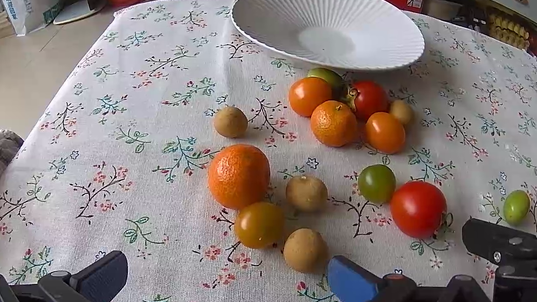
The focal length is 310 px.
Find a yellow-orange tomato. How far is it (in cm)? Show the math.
Position in the image: (259, 224)
Opposite edges: (234, 225), (285, 225)
Size in pixels = 285 - 234 = 51 px
Real size ≈ 3.0 cm
Distance from the camera = focal length · real size / size in pixels = 310 · 3.0 / 51 = 18.2 cm
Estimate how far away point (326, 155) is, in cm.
23.2
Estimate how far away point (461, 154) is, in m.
0.22
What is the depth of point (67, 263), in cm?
19.4
